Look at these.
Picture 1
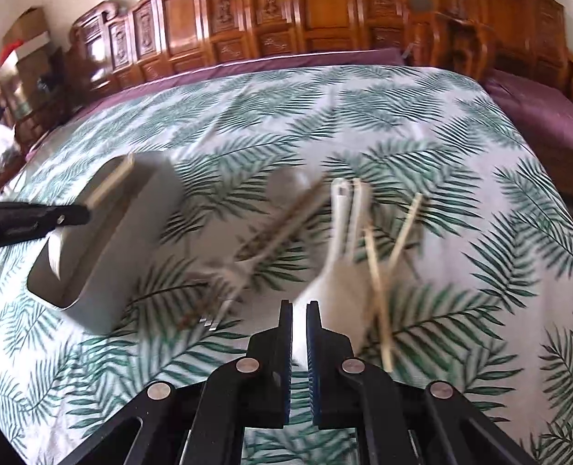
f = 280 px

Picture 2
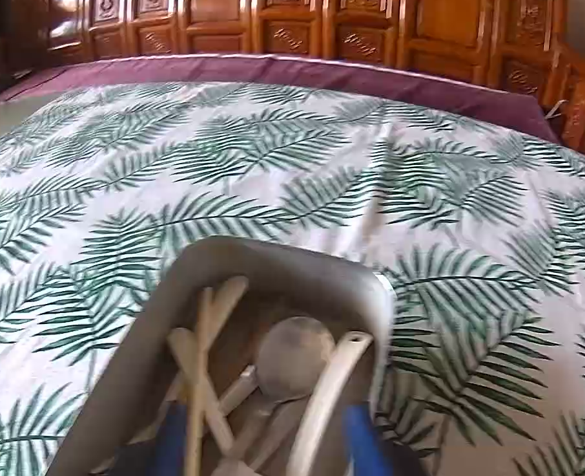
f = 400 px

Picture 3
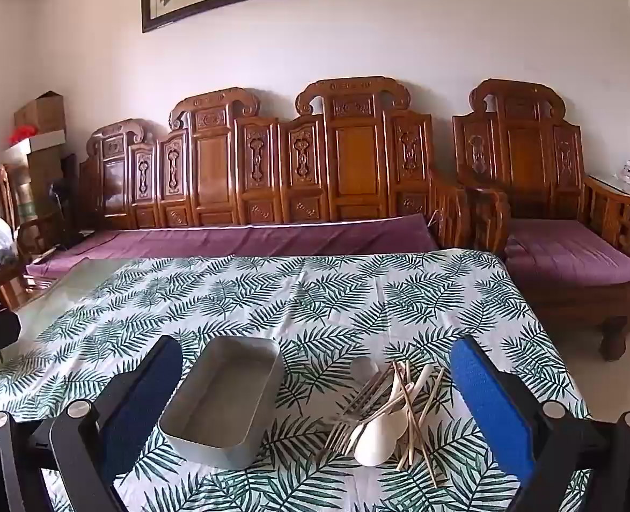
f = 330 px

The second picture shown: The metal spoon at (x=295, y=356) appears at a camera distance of 21.0 centimetres.
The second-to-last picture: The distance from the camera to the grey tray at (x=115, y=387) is 16.6 centimetres.
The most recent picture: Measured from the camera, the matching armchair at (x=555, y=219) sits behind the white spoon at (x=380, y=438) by 90.8 centimetres.
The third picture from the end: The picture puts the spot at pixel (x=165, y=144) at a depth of 41.9 centimetres.
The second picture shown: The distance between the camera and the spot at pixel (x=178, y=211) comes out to 33.8 centimetres.
